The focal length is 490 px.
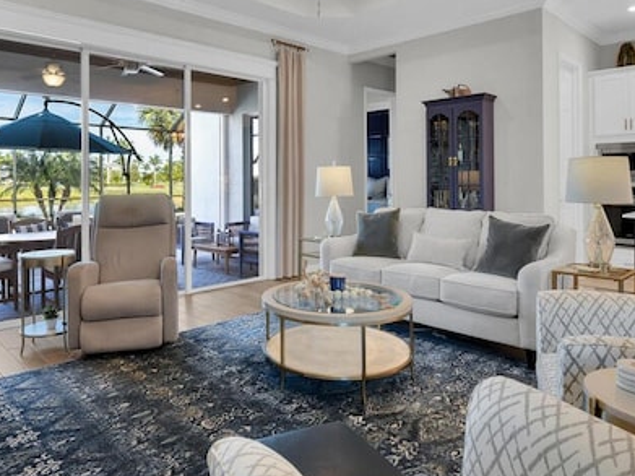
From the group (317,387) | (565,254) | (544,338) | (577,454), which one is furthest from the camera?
(565,254)

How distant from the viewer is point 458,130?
17.7 ft

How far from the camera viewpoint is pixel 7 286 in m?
4.29

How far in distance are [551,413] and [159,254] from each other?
3068mm

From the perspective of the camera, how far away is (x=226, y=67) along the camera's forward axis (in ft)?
16.8

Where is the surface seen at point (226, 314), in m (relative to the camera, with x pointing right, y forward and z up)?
(-0.82, 4.41, -0.65)

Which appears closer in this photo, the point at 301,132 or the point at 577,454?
the point at 577,454

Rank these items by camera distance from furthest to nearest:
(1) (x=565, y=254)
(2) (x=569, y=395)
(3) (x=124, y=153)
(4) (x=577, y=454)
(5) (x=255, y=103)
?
(5) (x=255, y=103), (3) (x=124, y=153), (1) (x=565, y=254), (2) (x=569, y=395), (4) (x=577, y=454)

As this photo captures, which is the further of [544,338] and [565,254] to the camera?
[565,254]

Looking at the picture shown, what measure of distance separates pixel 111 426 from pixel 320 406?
1.05m

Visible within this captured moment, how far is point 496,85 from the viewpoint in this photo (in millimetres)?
5168

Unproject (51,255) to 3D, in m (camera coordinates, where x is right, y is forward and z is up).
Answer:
(-1.95, 3.49, -0.12)

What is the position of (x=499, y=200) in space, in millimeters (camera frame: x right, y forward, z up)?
(1863, 5291, 418)

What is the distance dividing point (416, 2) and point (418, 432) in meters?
3.97

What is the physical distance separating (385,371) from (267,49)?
4054 millimetres

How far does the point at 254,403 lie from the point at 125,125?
10.3ft

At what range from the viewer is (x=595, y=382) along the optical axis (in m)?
1.77

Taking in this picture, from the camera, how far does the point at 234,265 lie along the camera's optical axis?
19.6ft

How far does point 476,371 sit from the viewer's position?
10.7 ft

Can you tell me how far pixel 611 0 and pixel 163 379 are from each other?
17.8 feet

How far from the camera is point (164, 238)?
376 cm

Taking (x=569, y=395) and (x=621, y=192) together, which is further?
(x=621, y=192)

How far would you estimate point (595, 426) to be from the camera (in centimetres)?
120
